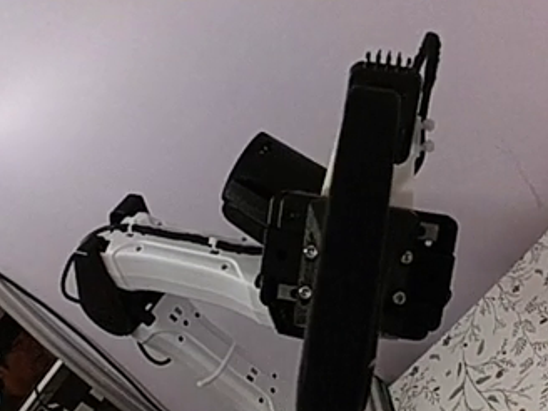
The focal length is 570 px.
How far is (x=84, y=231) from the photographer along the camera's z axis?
2.676ft

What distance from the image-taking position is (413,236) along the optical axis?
26.5cm

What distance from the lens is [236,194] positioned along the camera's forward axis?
38.2 cm

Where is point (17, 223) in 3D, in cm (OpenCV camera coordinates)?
(-39.5, 2.5, 81.8)

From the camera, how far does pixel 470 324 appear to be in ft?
2.386

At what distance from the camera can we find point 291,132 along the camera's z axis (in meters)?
0.779

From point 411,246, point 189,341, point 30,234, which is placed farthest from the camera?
point 30,234

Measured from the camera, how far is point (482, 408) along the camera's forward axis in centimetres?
57.6

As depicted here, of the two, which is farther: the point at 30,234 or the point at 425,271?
the point at 30,234

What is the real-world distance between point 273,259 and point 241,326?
21.43 inches

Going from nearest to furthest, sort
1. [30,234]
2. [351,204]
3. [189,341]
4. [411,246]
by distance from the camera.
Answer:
1. [351,204]
2. [411,246]
3. [189,341]
4. [30,234]

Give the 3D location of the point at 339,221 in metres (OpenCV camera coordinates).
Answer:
(0.013, 0.003, 0.108)

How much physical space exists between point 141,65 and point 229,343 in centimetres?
40.1

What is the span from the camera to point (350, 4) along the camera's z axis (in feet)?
2.433

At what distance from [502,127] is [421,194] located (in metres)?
0.153

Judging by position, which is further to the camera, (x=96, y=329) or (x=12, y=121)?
(x=96, y=329)

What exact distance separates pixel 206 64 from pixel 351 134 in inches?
26.89

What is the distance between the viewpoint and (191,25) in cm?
75.4

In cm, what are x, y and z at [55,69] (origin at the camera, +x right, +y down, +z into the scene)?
(-31.8, -19.3, 77.0)

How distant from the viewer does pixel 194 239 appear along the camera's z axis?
1.613ft

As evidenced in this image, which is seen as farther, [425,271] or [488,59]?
[488,59]

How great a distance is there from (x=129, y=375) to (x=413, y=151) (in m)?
0.704

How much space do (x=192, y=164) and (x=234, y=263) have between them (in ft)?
1.184
